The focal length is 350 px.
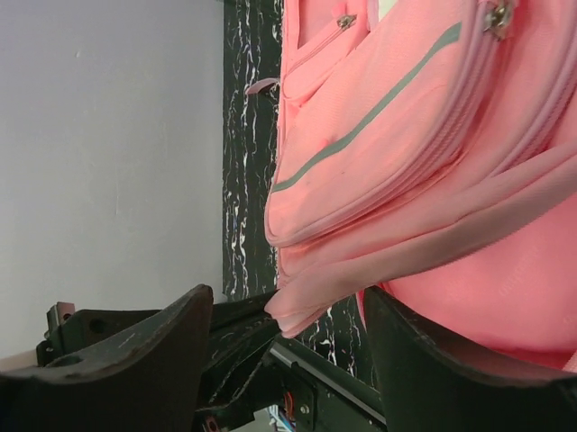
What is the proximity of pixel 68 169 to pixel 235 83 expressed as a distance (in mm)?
362

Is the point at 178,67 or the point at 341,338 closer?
the point at 341,338

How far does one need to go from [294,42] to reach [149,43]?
517 mm

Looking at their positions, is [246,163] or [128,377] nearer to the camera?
[128,377]

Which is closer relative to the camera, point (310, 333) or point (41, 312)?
point (310, 333)

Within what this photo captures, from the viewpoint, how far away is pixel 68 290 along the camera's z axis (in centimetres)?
69.2

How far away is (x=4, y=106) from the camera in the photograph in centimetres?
59.9

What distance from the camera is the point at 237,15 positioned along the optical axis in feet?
2.238

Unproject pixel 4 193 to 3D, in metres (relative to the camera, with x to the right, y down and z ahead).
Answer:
(-0.508, -0.047, 0.616)

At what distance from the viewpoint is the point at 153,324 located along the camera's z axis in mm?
101

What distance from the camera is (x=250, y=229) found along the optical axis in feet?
2.266

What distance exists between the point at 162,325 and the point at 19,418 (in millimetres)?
48

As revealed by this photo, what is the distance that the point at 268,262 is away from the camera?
25.20 inches

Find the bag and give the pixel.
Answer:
[298,305]

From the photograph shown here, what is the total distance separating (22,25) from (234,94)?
1.217ft

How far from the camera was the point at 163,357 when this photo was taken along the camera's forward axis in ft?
0.298

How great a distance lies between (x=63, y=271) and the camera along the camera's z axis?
2.242ft

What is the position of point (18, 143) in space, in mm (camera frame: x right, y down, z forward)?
(-484, -135, 617)
